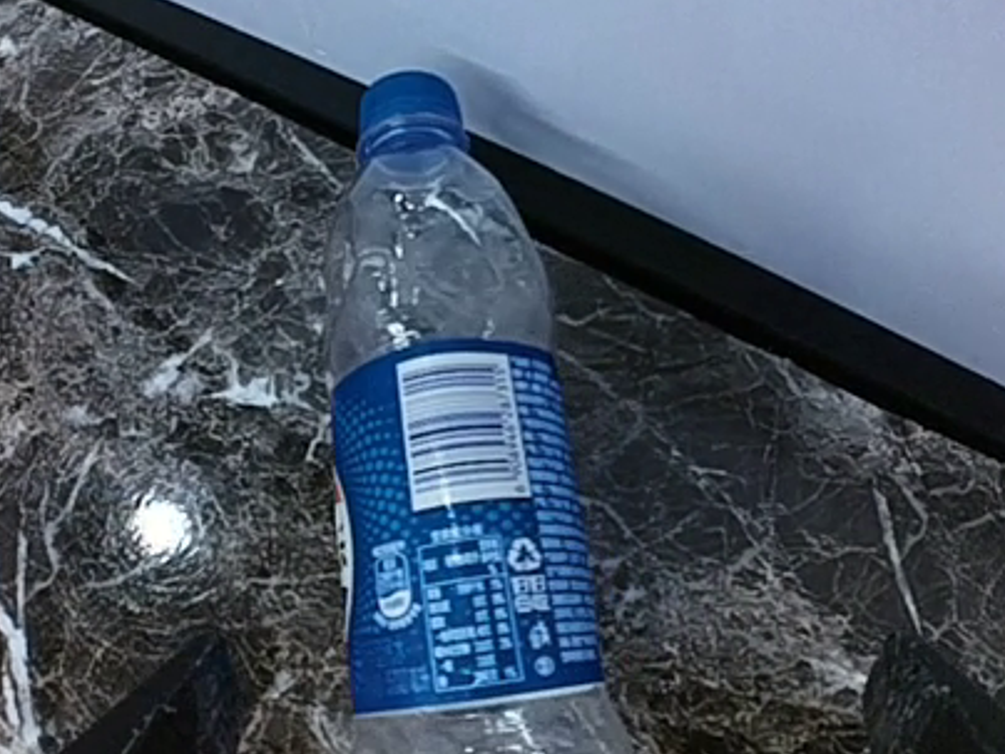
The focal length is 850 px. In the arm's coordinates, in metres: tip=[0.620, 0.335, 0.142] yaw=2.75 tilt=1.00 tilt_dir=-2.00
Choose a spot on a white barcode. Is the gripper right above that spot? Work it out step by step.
White barcode: pixel (456, 394)
Going straight down, the gripper lands at: (539, 703)
Error right in the image ≈ -0.018 m
Error up in the image ≈ 0.064 m
Image right, in the arm's axes = (cos(yaw), sin(yaw)) = (cos(2.75), sin(2.75)) = (-0.924, 0.382)
Image up, in the arm's axes = (-sin(yaw), cos(yaw)) = (-0.382, -0.924)
Move = error right × image right + error up × image up = -0.018 × (-0.924, 0.382) + 0.064 × (-0.382, -0.924) = (-0.008, -0.066) m
Target = tip + move = (0.620, 0.335) + (-0.008, -0.066) = (0.612, 0.269) m
Distance to move = √((-0.008)² + (-0.066)²) = 0.066 m
Lined up (within 0.02 m)? 0.066 ≥ 0.02, so no
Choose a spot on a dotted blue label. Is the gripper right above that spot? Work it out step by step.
Dotted blue label: pixel (471, 598)
Going straight down, the gripper lands at: (539, 703)
Error right in the image ≈ -0.014 m
Error up in the image ≈ 0.020 m
Image right, in the arm's axes = (cos(yaw), sin(yaw)) = (cos(2.75), sin(2.75)) = (-0.924, 0.382)
Image up, in the arm's axes = (-sin(yaw), cos(yaw)) = (-0.382, -0.924)
Move = error right × image right + error up × image up = -0.014 × (-0.924, 0.382) + 0.020 × (-0.382, -0.924) = (0.005, -0.024) m
Target = tip + move = (0.620, 0.335) + (0.005, -0.024) = (0.625, 0.311) m
Distance to move = √(0.005² + (-0.024)²) = 0.025 m
Lined up (within 0.02 m)? 0.025 ≥ 0.02, so no
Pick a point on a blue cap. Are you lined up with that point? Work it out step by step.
Blue cap: pixel (411, 103)
Going straight down, the gripper lands at: (539, 703)
Error right in the image ≈ -0.035 m
Error up in the image ≈ 0.151 m
Image right, in the arm's axes = (cos(yaw), sin(yaw)) = (cos(2.75), sin(2.75)) = (-0.924, 0.382)
Image up, in the arm's axes = (-sin(yaw), cos(yaw)) = (-0.382, -0.924)
Move = error right × image right + error up × image up = -0.035 × (-0.924, 0.382) + 0.151 × (-0.382, -0.924) = (-0.025, -0.153) m
Target = tip + move = (0.620, 0.335) + (-0.025, -0.153) = (0.595, 0.182) m
Distance to move = √((-0.025)² + (-0.153)²) = 0.155 m
Lined up (within 0.02 m)? 0.155 ≥ 0.02, so no
